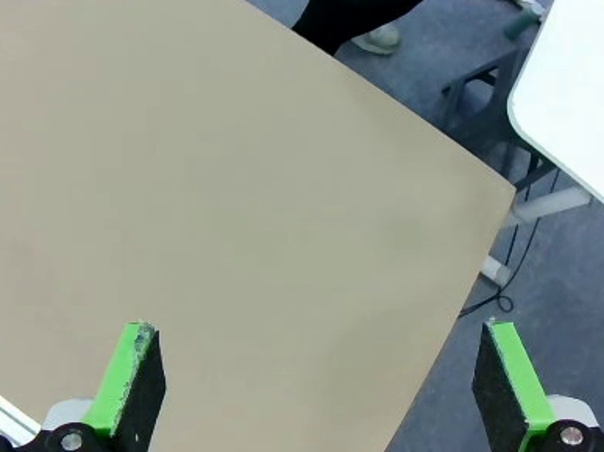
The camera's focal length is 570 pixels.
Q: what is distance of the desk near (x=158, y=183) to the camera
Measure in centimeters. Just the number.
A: 67.1
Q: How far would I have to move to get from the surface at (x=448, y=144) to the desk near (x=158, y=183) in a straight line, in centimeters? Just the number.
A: 39.8
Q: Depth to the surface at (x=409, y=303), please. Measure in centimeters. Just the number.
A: 71.9
